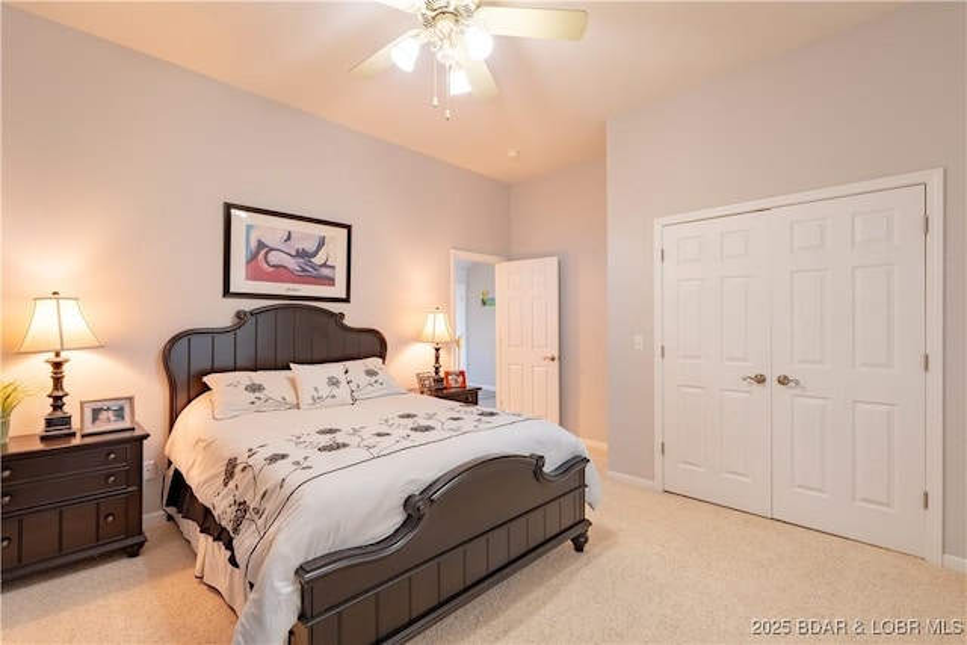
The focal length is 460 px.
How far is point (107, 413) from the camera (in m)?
2.50
